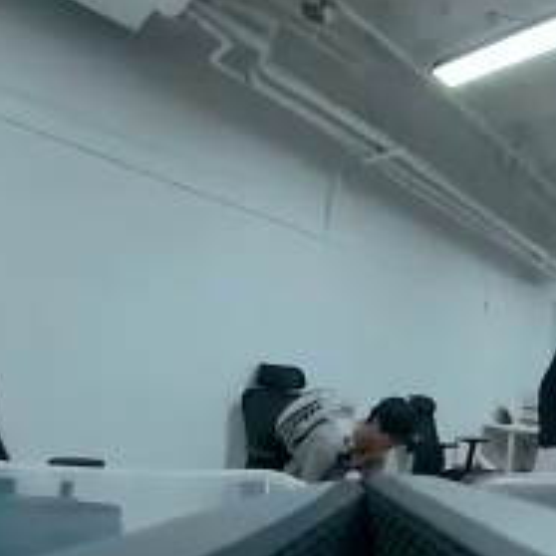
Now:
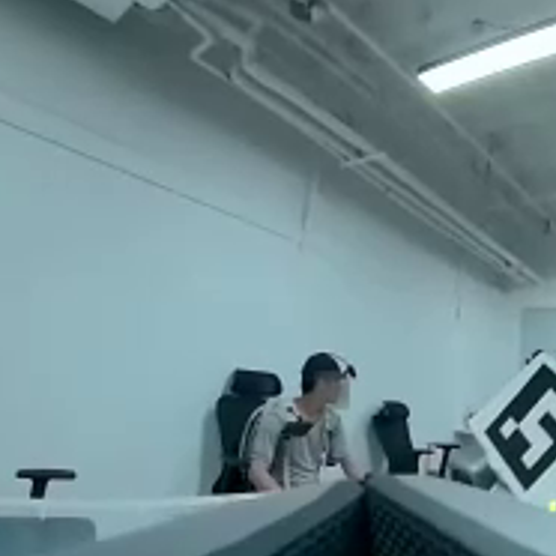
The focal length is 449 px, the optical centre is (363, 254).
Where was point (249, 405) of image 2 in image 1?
[274, 398]
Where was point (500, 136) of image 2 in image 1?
[524, 127]
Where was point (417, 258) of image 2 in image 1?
[442, 252]
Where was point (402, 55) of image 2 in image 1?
[417, 51]
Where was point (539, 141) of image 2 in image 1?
out of view
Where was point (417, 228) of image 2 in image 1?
[442, 223]
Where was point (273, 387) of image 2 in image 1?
[298, 380]
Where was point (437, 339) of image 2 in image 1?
[464, 333]
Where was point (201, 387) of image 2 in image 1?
[226, 382]
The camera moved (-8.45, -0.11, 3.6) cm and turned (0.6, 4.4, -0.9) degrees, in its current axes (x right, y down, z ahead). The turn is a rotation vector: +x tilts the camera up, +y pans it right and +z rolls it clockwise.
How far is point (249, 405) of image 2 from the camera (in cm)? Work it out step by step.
In image 1: (274, 398)
Lens distortion: too large to triangulate
Depth ~ 241.3 cm
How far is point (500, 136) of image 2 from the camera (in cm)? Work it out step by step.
In image 1: (524, 127)
Lens distortion: too large to triangulate
Depth ~ 435.0 cm
